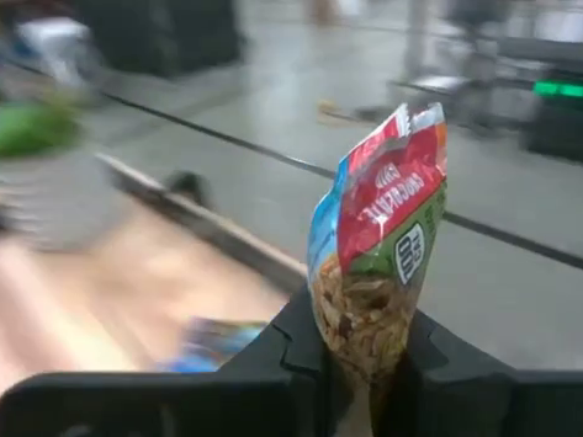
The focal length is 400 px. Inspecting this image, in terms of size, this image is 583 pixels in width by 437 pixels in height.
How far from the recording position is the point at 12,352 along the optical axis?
381 millimetres

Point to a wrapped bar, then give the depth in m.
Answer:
[376,257], 0.063 m

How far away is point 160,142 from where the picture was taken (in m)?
2.782

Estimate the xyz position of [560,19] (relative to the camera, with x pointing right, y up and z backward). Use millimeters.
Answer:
(1512, 1124, -2198)

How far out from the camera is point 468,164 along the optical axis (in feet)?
7.369

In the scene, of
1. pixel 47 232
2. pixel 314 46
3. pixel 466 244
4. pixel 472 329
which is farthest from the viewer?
pixel 314 46

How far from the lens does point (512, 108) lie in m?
2.502

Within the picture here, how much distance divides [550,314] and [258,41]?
4593mm

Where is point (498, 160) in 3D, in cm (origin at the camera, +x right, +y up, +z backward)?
(118.6, 33.2, -225.5)

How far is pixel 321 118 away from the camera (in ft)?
9.437

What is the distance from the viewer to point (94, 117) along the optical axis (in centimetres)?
327.0

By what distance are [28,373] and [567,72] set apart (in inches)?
103.98

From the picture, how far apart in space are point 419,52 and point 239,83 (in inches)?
63.11

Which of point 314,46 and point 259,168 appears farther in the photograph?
point 314,46

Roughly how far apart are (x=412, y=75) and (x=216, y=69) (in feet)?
6.524

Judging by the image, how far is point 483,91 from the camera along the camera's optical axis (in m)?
2.640

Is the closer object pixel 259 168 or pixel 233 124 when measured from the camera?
pixel 259 168

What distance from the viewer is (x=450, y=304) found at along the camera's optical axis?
4.749 feet
